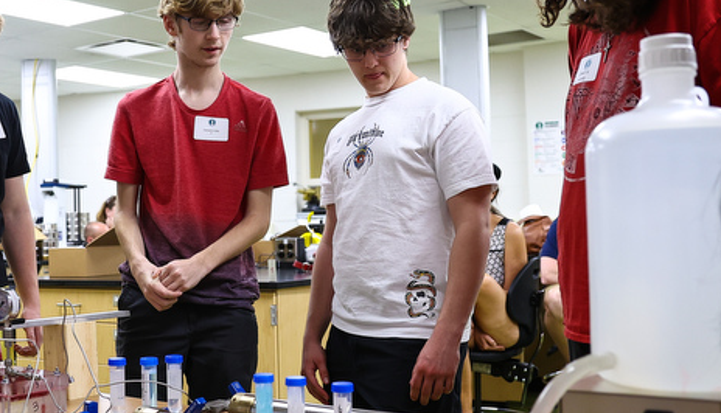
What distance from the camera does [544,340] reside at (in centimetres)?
448

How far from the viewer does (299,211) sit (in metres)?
8.62

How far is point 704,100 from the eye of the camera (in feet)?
2.59

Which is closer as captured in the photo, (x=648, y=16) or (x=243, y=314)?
(x=648, y=16)

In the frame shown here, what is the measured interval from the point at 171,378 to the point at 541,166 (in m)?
6.83

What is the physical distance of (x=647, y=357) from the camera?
2.54 feet

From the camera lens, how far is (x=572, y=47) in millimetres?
1334

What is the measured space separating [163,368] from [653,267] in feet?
3.83

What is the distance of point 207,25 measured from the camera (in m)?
1.71

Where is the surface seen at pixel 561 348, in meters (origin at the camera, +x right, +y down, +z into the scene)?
(0.96, 0.68, 4.13)

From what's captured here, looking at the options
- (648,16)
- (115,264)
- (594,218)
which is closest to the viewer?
(594,218)

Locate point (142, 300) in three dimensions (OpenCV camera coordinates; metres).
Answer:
(-0.43, 0.19, 1.68)

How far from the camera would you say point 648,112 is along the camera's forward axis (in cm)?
78

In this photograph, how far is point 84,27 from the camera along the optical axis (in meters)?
6.49

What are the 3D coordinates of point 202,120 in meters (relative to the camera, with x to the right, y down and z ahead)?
(-0.33, -0.18, 1.75)

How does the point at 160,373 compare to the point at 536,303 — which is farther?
the point at 536,303

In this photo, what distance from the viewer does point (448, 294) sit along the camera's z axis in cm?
147

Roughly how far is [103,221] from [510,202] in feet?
12.6

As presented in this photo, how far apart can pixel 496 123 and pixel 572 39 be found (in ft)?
22.6

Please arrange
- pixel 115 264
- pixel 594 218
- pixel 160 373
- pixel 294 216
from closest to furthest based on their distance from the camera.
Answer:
pixel 594 218 < pixel 160 373 < pixel 115 264 < pixel 294 216

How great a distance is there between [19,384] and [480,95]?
5.42m

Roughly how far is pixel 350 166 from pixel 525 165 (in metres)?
6.54

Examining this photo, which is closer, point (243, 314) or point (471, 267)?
point (471, 267)
